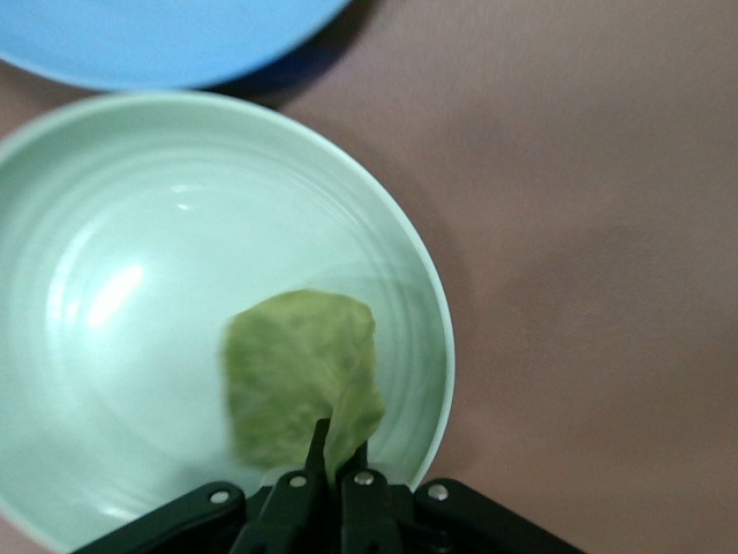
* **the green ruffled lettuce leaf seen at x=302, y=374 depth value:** 161 millimeters
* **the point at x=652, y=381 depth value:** 201 millimeters
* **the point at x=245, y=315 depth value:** 170 millimeters
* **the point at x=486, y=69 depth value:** 174 millimeters
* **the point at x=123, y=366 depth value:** 187 millimeters
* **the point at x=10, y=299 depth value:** 172 millimeters
